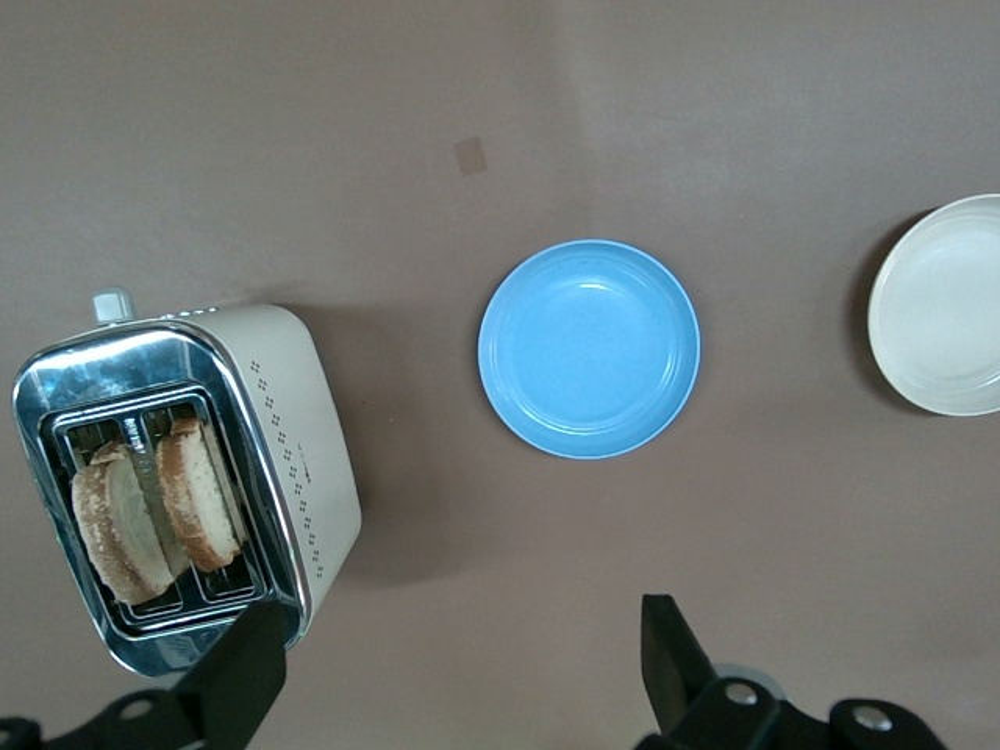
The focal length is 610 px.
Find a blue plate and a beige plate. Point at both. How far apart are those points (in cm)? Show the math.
Blue plate: at (588, 347), depth: about 55.5 cm
Beige plate: at (947, 305), depth: about 54.3 cm
Gap across the image: about 32.7 cm
Depth gap = 55.5 - 54.3 = 1.2 cm
Distance = sqrt(gap across the image^2 + depth gap^2) = sqrt(32.7^2 + 1.2^2) = 32.7 cm
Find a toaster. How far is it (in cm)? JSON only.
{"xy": [302, 422], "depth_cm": 46.9}
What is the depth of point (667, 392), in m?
0.557
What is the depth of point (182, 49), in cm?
51.4
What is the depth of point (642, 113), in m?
0.526
